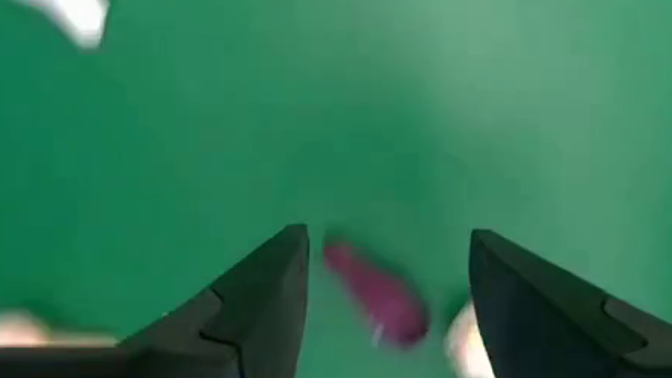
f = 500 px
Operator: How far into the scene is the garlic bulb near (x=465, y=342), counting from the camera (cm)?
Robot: I'd say 19.8 cm.
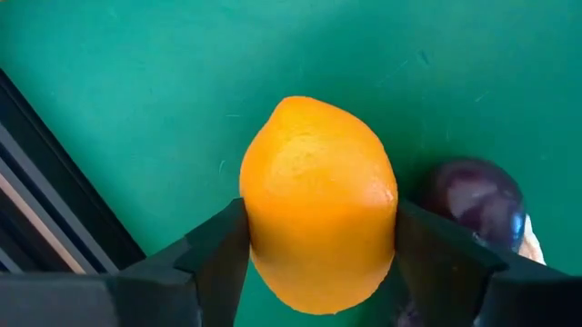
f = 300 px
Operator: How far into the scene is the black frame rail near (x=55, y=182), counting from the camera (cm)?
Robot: I'd say 14.4 cm.
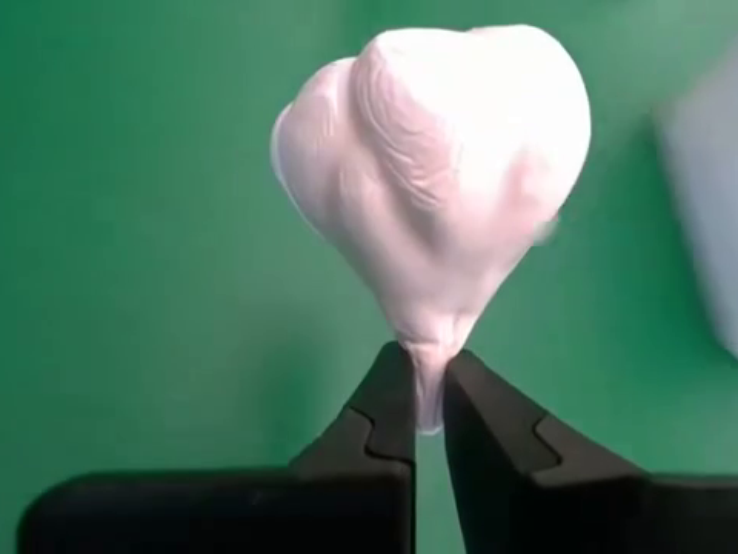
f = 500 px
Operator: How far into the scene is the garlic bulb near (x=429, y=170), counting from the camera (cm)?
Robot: I'd say 8.9 cm.
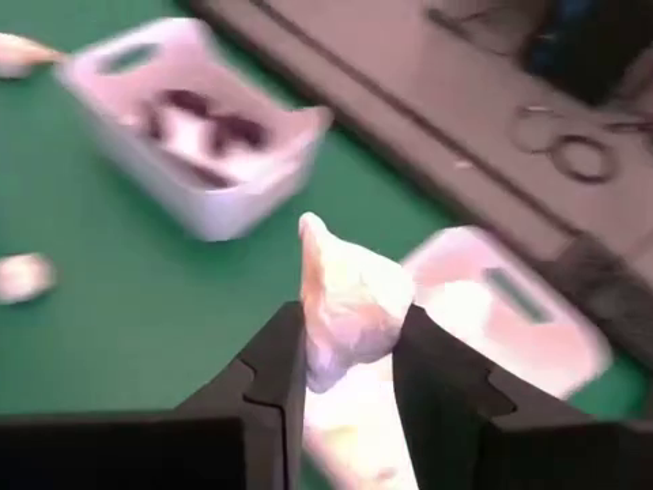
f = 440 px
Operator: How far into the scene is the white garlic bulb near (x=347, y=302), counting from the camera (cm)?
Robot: I'd say 10.5 cm.
